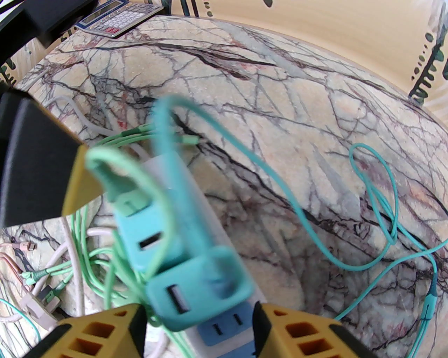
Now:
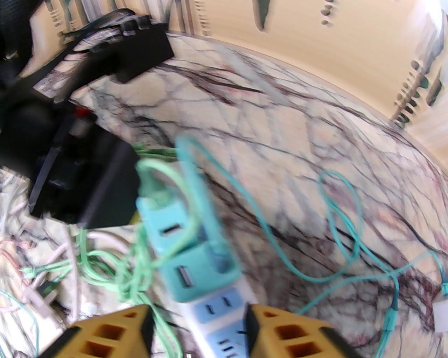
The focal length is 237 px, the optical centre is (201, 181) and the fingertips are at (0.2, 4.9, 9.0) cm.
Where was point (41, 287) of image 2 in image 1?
[42, 294]
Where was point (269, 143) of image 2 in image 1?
[292, 117]
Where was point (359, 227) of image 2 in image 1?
[395, 206]
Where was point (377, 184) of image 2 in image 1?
[406, 159]
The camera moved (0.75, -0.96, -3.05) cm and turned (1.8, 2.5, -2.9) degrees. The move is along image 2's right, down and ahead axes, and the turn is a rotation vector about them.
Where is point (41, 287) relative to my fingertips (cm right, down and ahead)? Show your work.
Match in image 1: (42, 294)
Lens distortion: small
With the camera's turn undone = (42, 294) rotated by (-1.8, -2.5, 2.9) degrees = (18, 298)
Parallax in x = 18 - 41 = -23 px
Pixels from centre = 18 - 201 = -183 px
Depth = (focal length × move right - pixels from centre × move ahead) / parallax = (237 × 0.75 - (-183) × (-3.05)) / (-23) = (177.75 - 558.15) / (-23) = -380.4 / (-23) = 16.5 cm
Right of the camera ≈ -15.4 cm
Down from the camera ≈ 10.3 cm
From the fingertips = (right, down, depth) - fingertips = (-15.4, 10.3, 16.5) - (0.2, 4.9, 9.0) = (-15.6, 5.4, 7.5) cm
If I closed now, would that point be between the fingertips? no
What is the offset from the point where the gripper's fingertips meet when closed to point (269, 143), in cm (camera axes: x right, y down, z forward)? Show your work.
Match in image 1: (292, 117)
Lens distortion: too large to triangulate
Depth by eye ≈ 24.3 cm
Right of the camera ≈ 7.3 cm
Down from the camera ≈ -4.1 cm
From the fingertips = (right, down, depth) - fingertips = (7.3, -4.1, 24.3) - (0.2, 4.9, 9.0) = (7.1, -9.0, 15.3) cm
If I closed now, would that point be between the fingertips? no
